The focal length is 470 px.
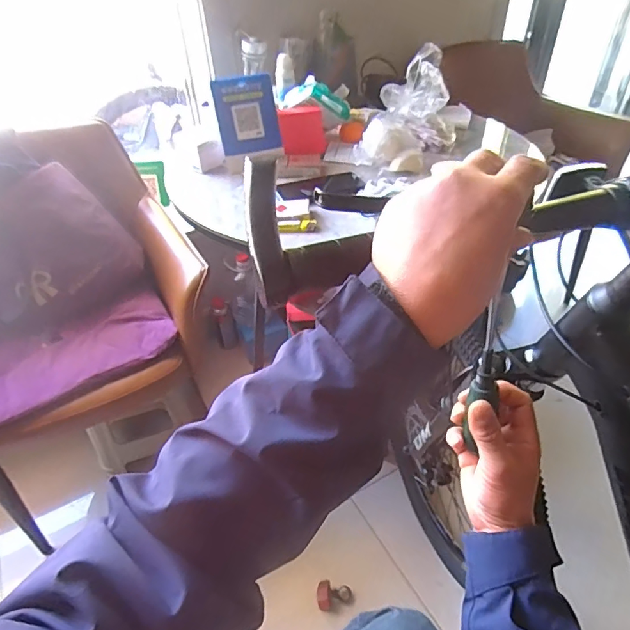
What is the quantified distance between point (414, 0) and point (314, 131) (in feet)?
2.412

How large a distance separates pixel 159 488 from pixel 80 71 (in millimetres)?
1335

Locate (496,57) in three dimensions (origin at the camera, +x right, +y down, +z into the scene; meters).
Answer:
(0.568, -0.803, 1.472)

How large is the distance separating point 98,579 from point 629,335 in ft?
1.535

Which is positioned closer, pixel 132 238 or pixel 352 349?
pixel 352 349

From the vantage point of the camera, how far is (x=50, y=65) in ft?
3.925

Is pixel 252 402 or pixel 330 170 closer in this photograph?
pixel 252 402

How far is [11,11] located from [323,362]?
118.6 centimetres

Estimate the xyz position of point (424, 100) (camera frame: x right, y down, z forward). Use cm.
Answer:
(22.4, -43.4, 95.9)

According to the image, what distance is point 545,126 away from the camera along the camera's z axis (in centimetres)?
147.4

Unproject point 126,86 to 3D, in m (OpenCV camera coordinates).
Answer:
(-0.552, -0.672, 1.426)

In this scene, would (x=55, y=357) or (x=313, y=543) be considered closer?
(x=55, y=357)

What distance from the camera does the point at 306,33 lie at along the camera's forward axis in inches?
49.97

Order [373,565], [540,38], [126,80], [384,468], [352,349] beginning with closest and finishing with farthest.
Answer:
[352,349] < [373,565] < [384,468] < [126,80] < [540,38]

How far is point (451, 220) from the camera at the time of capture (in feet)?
0.882

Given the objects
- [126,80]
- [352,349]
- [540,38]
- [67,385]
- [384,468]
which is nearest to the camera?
[352,349]

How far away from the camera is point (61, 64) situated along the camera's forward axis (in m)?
1.213

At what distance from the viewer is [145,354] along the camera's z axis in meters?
0.913

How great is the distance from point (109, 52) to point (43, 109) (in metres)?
0.232

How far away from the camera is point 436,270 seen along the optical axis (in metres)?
0.264

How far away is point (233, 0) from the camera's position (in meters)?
1.087

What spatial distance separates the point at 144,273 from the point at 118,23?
737 mm

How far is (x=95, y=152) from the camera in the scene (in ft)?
3.355
